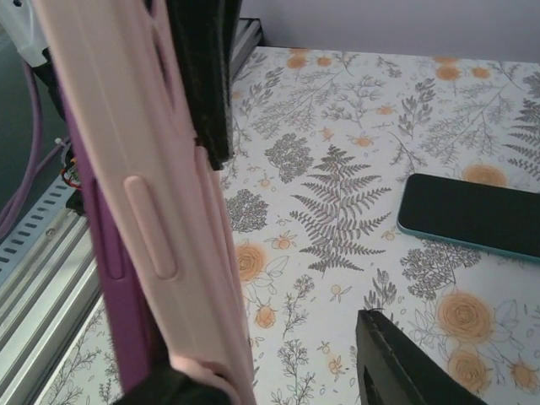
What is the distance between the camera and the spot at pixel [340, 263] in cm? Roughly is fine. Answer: 33 cm
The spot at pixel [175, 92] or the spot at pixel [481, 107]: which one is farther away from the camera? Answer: the spot at pixel [481, 107]
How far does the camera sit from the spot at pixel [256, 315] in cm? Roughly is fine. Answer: 32 cm
